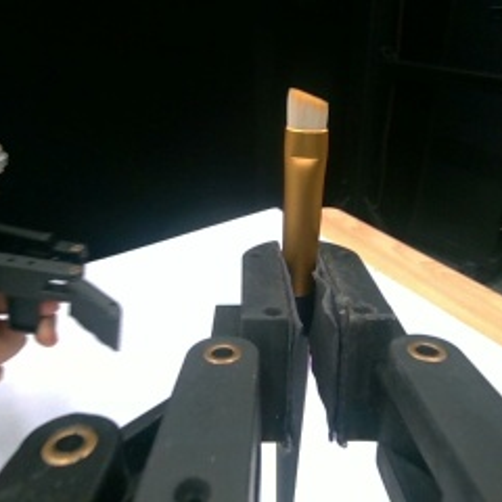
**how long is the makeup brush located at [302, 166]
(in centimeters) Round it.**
5cm

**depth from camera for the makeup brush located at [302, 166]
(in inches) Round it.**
4in

